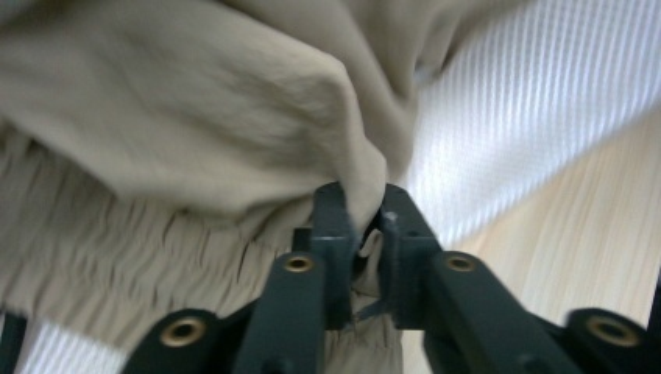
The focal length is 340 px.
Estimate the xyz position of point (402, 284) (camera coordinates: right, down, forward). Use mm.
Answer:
(16, 21, 72)

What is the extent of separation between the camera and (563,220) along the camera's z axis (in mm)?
153

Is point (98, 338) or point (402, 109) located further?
point (402, 109)

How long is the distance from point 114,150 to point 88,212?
29 mm

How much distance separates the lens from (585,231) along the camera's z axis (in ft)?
0.498

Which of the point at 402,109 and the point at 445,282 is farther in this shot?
the point at 402,109

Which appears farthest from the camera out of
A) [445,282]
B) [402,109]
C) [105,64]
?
[402,109]

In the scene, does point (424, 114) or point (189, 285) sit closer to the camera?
point (189, 285)

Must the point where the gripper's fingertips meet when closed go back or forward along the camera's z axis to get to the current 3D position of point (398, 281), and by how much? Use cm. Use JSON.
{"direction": "back", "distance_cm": 4.0}

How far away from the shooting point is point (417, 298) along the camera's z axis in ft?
0.237

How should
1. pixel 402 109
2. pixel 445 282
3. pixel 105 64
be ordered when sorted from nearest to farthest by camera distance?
pixel 445 282 → pixel 105 64 → pixel 402 109

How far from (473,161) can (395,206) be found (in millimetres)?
92

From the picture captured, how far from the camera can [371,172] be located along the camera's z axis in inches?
3.59

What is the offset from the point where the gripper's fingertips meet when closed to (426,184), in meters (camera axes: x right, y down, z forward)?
(0.034, -0.008, 0.041)

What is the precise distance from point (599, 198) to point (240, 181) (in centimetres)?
16.5

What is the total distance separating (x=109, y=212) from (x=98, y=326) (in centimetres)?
3.7

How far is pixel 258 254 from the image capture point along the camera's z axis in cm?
11.4

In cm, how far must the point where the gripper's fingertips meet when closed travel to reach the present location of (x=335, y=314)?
4.6

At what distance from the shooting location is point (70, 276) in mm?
105

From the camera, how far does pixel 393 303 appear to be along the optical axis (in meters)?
0.074

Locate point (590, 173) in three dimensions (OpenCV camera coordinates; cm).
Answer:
(12.8, -0.6, 16.3)

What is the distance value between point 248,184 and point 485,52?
130 millimetres

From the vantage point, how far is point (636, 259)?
0.149 metres

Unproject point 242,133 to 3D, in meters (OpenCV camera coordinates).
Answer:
(-0.026, -0.016, 0.101)

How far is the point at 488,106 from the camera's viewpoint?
0.163 meters

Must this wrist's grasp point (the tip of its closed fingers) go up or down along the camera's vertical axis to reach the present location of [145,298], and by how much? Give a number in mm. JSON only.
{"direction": "down", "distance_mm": 28}

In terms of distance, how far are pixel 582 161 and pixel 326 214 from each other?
153 millimetres
